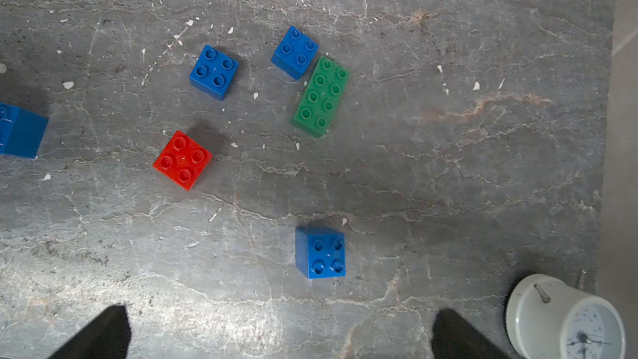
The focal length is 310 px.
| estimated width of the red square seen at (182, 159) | 3 centimeters |
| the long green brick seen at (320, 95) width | 3 centimeters |
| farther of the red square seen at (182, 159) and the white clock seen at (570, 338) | the white clock |
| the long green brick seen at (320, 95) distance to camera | 28 centimeters |
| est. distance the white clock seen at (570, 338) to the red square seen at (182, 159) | 36 centimeters |
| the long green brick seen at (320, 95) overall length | 7 centimeters |
